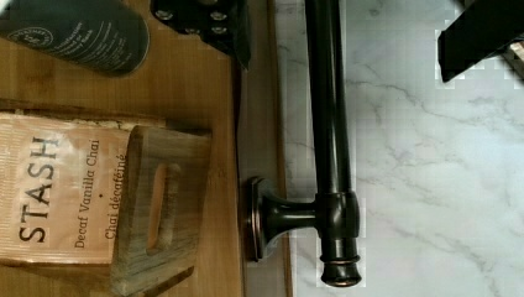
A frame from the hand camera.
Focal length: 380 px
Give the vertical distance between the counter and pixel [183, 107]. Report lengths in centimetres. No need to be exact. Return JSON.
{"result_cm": 0}
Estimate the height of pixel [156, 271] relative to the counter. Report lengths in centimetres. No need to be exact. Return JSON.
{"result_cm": 4}
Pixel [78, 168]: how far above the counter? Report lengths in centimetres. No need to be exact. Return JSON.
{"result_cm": 5}
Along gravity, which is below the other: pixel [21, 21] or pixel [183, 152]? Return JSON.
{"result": "pixel [183, 152]"}
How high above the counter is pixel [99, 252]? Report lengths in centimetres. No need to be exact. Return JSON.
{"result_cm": 4}
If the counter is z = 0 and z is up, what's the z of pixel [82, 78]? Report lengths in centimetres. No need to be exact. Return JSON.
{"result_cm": 0}
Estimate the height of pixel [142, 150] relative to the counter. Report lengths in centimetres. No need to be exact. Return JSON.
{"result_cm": 6}
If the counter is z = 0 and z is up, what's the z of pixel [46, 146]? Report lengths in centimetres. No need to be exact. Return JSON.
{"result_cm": 5}
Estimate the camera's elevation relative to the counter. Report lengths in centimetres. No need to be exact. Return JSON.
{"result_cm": 19}
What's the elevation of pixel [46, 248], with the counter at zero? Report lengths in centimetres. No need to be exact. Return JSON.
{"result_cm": 5}
